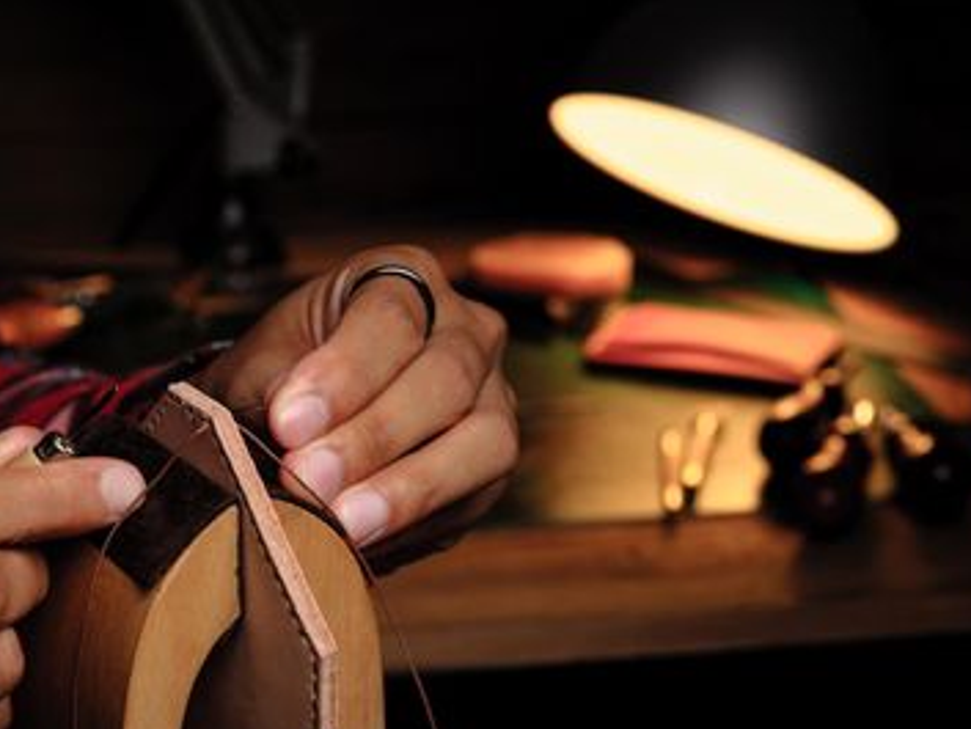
the spot at <356, 455> vs the lamp shade at <744, 108> farther: lamp shade at <744, 108>
distance between the lamp shade at <744, 108> and the spot at <834, 37> (cm): 5.2
real distance the spot at <356, 455> to the spot at <576, 491> (cm): 33.3
camera depth of the spot at <686, 598> (cm): 101.2
the spot at <576, 491> depth from viewpoint (cm): 109.6
